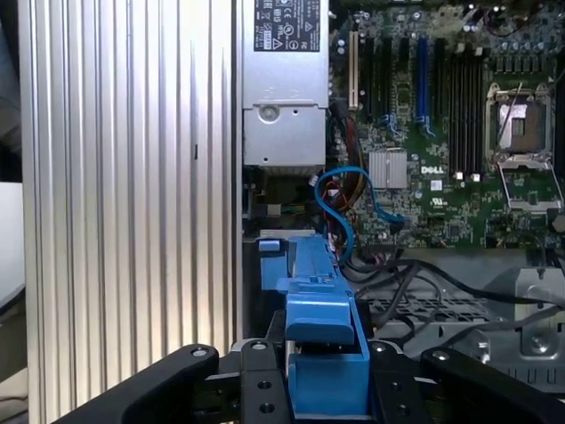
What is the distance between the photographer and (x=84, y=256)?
42.4cm

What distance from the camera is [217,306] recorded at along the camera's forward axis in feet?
1.39

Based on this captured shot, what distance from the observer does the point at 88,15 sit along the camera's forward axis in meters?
0.42

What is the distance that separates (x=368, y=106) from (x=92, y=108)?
0.33m

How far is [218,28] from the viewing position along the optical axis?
0.42 metres

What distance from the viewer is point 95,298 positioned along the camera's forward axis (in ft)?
1.38

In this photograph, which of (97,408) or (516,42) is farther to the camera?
(516,42)

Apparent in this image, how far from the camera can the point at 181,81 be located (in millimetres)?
428

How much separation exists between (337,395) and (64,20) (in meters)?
0.51

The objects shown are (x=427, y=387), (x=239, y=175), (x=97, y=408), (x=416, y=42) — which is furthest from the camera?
(x=416, y=42)

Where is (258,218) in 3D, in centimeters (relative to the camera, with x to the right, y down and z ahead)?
(-2.0, 0.6, 29.9)

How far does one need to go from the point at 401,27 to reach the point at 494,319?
33.8 cm

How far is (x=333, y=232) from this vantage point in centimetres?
35.8

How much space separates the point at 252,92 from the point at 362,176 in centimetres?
14.2

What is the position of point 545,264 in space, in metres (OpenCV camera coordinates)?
(0.316, 0.063, 0.418)

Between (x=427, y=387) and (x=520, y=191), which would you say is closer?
(x=427, y=387)

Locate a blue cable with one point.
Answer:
(343,224)

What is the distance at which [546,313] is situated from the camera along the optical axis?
11.96 inches
